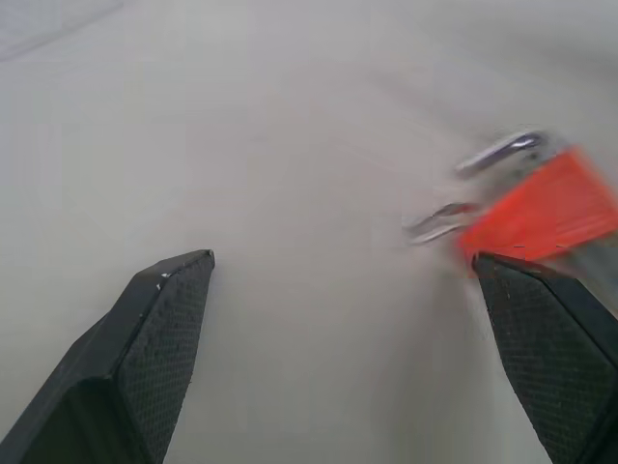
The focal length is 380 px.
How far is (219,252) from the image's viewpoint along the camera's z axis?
101 mm

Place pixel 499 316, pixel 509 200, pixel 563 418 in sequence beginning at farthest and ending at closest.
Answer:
pixel 509 200, pixel 499 316, pixel 563 418

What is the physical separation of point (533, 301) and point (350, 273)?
0.145 feet

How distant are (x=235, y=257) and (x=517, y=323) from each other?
0.068m

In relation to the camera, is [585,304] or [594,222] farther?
[594,222]

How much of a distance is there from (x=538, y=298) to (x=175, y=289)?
6.9cm

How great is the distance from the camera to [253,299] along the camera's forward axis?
97 mm

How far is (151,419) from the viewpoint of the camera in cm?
6.4

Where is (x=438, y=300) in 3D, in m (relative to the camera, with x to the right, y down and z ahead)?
(0.034, 0.018, 0.103)

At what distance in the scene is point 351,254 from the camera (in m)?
0.106

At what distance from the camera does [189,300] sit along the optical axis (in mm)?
81

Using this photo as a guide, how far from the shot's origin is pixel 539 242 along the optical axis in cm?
10.2

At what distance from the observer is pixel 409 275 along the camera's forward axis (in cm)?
10.5

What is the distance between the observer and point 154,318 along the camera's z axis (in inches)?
2.56

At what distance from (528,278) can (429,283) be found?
0.104ft

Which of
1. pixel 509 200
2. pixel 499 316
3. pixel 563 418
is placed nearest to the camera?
pixel 563 418

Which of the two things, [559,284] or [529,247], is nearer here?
[559,284]

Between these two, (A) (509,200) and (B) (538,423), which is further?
(A) (509,200)

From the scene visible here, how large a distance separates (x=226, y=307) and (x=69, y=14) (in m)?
0.142

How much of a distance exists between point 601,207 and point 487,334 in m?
0.045

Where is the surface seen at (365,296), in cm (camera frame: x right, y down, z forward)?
(1.4, 1.7, 10.1)

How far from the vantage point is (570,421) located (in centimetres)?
6.2

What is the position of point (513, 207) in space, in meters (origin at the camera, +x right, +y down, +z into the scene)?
(0.056, -0.007, 0.105)
